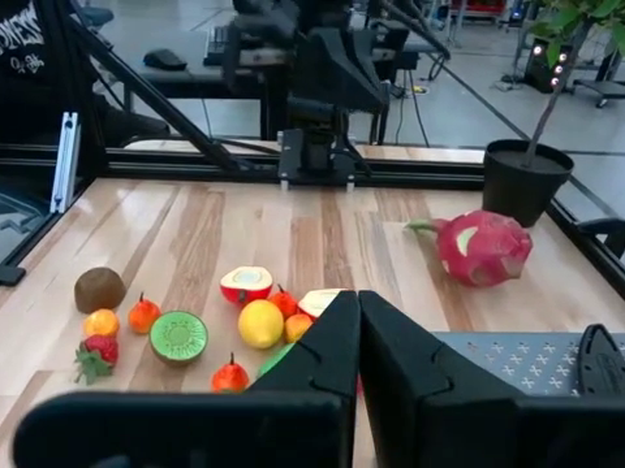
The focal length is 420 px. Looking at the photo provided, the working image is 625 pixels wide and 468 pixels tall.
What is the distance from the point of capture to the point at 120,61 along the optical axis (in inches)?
23.44

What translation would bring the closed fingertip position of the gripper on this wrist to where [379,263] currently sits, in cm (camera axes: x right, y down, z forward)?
(7.3, 1.9, 42.8)

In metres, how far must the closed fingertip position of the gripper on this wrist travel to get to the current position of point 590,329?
0.217

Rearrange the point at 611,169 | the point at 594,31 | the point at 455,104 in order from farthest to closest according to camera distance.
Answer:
the point at 455,104 → the point at 611,169 → the point at 594,31

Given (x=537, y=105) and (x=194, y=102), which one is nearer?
(x=194, y=102)

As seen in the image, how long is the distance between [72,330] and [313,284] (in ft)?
0.836

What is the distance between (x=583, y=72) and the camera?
4.474m

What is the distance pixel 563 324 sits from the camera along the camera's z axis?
46.1cm

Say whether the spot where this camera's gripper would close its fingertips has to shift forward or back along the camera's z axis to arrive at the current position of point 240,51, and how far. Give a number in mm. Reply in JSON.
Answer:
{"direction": "forward", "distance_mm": 210}

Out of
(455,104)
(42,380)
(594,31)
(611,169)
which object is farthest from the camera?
(455,104)

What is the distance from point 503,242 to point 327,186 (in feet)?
1.065

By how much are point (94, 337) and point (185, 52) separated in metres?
0.922

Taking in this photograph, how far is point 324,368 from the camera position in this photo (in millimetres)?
65

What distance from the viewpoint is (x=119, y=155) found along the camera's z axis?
71.0 centimetres

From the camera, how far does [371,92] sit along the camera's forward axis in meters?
0.330

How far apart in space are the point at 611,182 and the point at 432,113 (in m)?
1.458

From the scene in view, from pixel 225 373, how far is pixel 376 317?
0.302 metres

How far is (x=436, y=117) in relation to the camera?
3530mm

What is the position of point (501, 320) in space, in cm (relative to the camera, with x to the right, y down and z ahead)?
(20.9, 9.5, 46.0)

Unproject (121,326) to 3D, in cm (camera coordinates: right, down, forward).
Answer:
(-19.3, 9.4, 42.8)

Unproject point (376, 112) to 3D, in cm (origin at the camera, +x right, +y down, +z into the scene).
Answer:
(5.1, -9.7, 33.6)

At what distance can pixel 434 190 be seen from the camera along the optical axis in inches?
27.85

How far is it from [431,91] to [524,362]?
171.09 inches

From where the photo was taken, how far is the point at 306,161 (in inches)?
27.04

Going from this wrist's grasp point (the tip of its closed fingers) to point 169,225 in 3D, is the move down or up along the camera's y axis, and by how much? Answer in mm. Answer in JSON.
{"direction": "up", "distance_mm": 30}

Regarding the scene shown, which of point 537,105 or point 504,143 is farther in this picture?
point 537,105

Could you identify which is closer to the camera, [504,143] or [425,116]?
[504,143]
